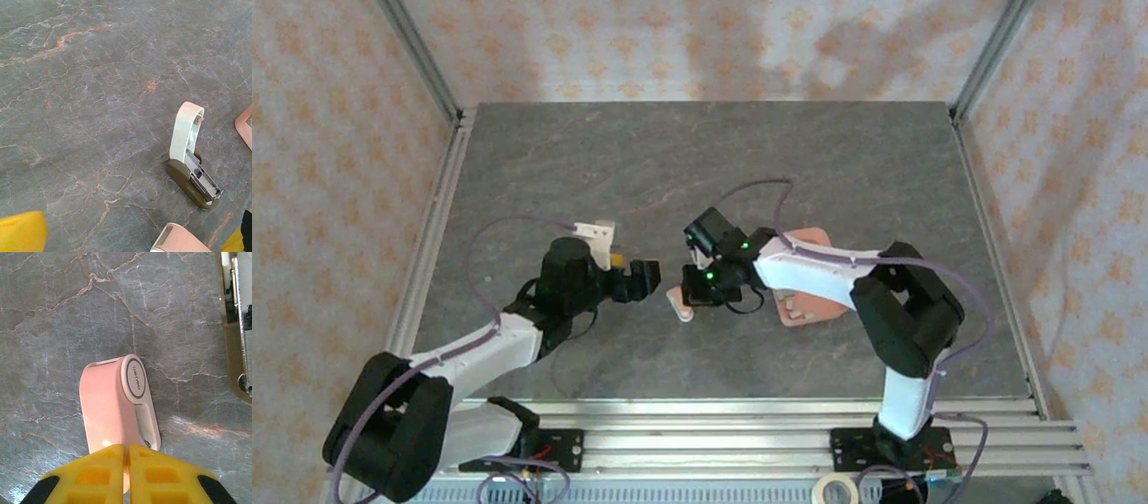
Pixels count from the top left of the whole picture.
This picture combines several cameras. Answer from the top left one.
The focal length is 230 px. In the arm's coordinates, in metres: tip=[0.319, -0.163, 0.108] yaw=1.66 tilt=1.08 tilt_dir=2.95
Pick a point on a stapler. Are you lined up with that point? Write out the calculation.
Stapler: pixel (183, 172)
Where the gripper would land, going straight down: (86, 247)
Offset right in the image ≈ 0.079 m
Offset up in the image ≈ 0.066 m
Image right, in the arm's axes = (cos(yaw), sin(yaw)) = (cos(1.66), sin(1.66)) = (-0.089, 0.996)
Image up, in the arm's axes = (-sin(yaw), cos(yaw)) = (-0.996, -0.089)
Move = offset right × image right + offset up × image up = 0.079 × (-0.089, 0.996) + 0.066 × (-0.996, -0.089) = (-0.073, 0.073) m
New position = tip + move = (0.319, -0.163) + (-0.073, 0.073) = (0.246, -0.090) m
Length of the move = √((-0.073)² + 0.073²) = 0.103 m
Lined up (within 0.02 m)? 0.103 ≥ 0.02, so no
